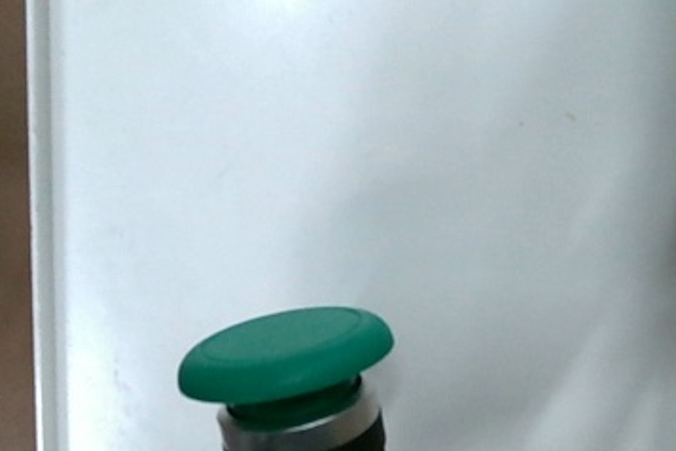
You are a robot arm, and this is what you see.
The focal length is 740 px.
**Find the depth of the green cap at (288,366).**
about 129 millimetres

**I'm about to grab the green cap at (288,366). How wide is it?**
about 39 millimetres

